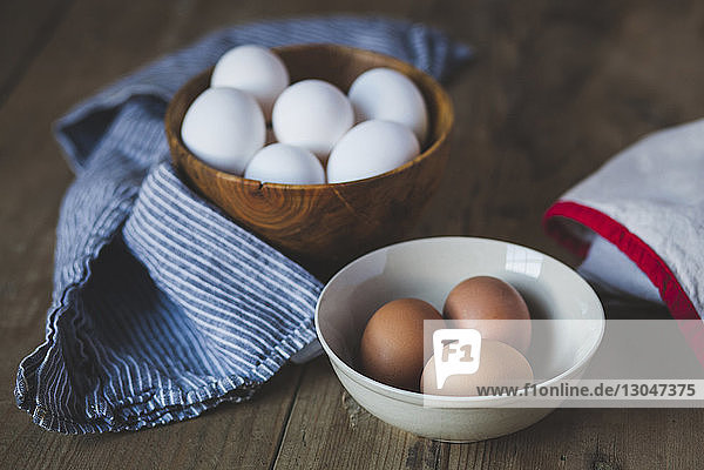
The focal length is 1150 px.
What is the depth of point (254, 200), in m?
0.647
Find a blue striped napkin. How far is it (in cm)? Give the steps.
Position in the image: (174, 256)
Edges: (72, 432), (308, 20)
Size in pixels = √((308 - 72)² + (432 - 20)²) = 475 px
Physical size ≈ 27.4 cm
Depth = focal length × physical size / size in pixels = 1150 × 27.4 / 475 = 66.3 cm
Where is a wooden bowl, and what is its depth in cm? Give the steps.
Position in the image: (323, 207)
Edges: (187, 181), (445, 162)
Size in pixels = √((445 - 187)² + (181 - 162)²) = 259 px
Physical size ≈ 14.9 cm
Depth = focal length × physical size / size in pixels = 1150 × 14.9 / 259 = 66.2 cm
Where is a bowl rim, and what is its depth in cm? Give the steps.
Position in the image: (453, 398)
Edges: (322, 344), (603, 328)
Size in pixels = √((603 - 322)² + (344 - 328)²) = 281 px
Physical size ≈ 13.9 cm
Depth = focal length × physical size / size in pixels = 1150 × 13.9 / 281 = 56.9 cm
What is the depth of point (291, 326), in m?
0.651
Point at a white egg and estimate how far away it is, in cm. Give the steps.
Position in the image: (371, 150)
Edges: (327, 167), (414, 135)
Size in pixels = √((414 - 327)² + (167 - 135)²) = 93 px
Physical size ≈ 5.3 cm
Depth = focal length × physical size / size in pixels = 1150 × 5.3 / 93 = 65.5 cm
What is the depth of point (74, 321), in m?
0.662
